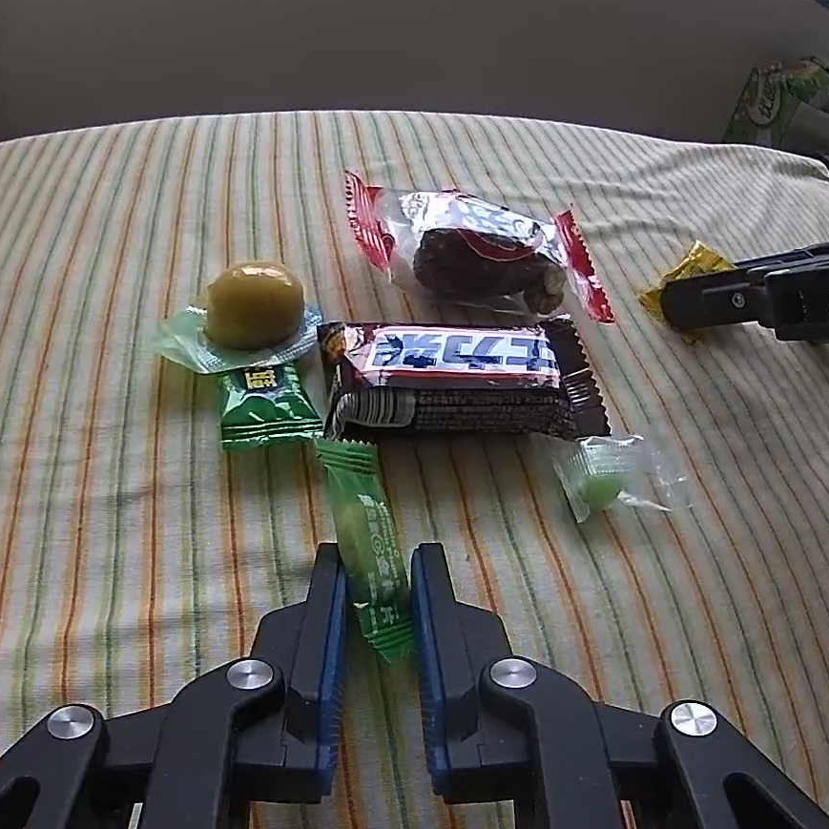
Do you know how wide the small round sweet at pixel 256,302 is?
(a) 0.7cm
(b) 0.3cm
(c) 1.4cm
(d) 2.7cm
d
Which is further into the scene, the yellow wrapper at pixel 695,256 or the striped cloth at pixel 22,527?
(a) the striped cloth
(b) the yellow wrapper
b
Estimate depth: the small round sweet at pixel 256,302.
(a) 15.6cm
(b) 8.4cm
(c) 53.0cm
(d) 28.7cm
a
